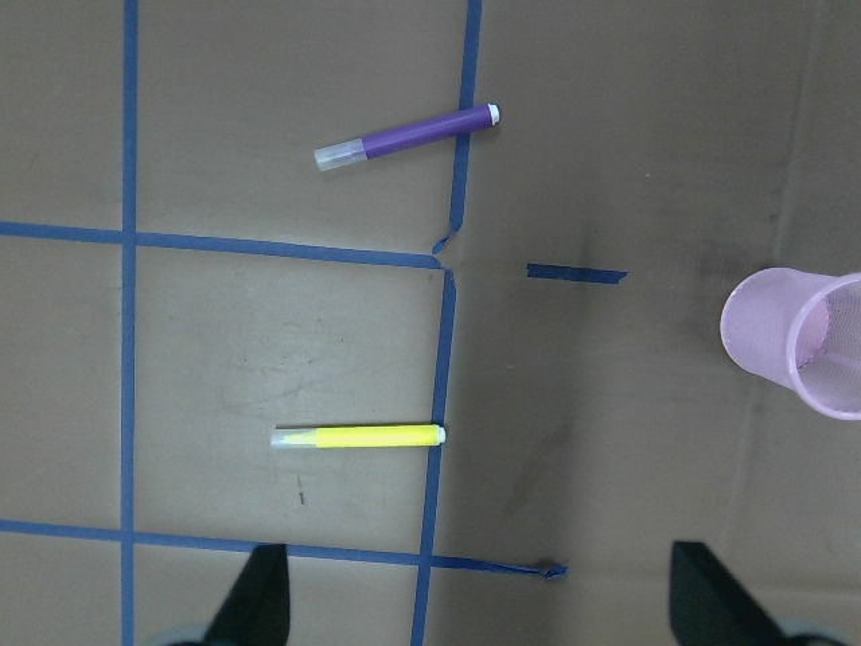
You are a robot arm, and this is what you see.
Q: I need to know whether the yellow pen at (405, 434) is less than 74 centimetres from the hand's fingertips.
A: yes
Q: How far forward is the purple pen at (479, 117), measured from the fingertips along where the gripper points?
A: 29.6 centimetres
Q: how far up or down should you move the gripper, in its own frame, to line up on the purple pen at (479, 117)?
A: 17.3 centimetres up
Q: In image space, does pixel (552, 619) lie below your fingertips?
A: yes
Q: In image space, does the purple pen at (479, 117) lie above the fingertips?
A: yes
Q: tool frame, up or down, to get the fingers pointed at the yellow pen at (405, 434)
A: down
